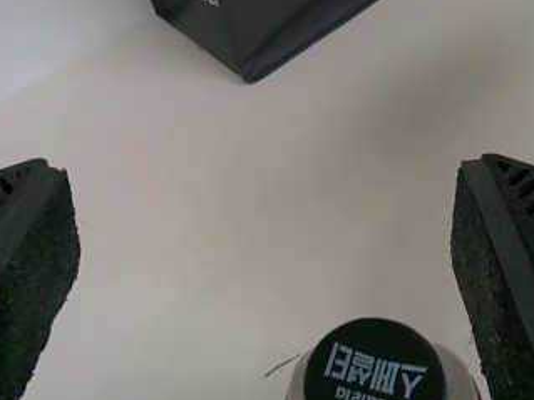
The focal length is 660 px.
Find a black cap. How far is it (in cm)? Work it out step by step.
Position in the image: (372, 374)
Endpoints: (305, 399), (444, 399)
Span in the image = 444 - 305 = 139 px
Physical span ≈ 3.6 cm
Depth = focal length × physical span / span in the image = 660 × 3.6 / 139 = 17.1 cm
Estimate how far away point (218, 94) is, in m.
0.49
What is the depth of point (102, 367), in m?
0.36
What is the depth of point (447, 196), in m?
0.41
